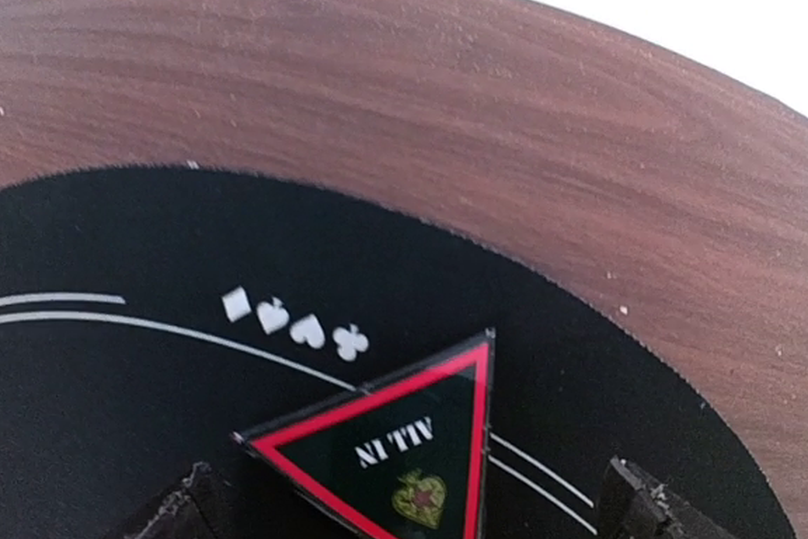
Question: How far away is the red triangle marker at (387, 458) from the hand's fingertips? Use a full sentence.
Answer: The red triangle marker at (387, 458) sits 0.6 inches from the gripper's fingertips.

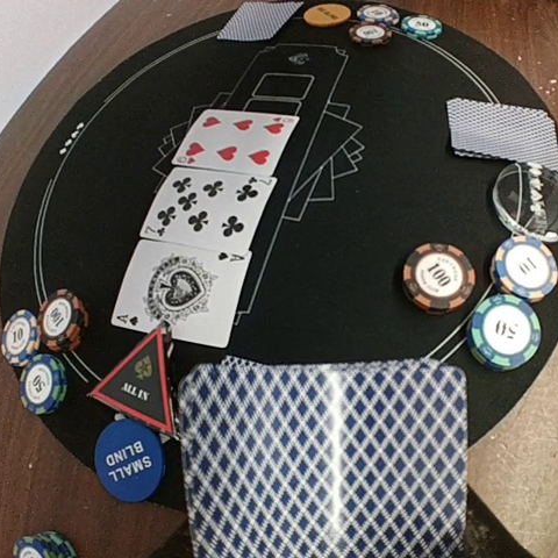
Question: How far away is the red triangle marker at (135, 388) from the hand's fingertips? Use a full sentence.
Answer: The red triangle marker at (135, 388) sits 6.0 inches from the gripper's fingertips.

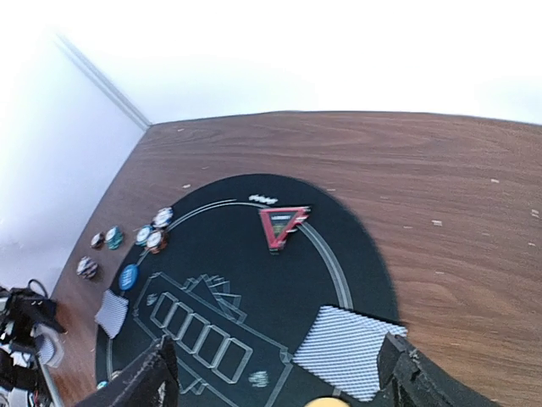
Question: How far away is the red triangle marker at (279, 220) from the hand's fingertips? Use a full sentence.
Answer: The red triangle marker at (279, 220) sits 10.2 inches from the gripper's fingertips.

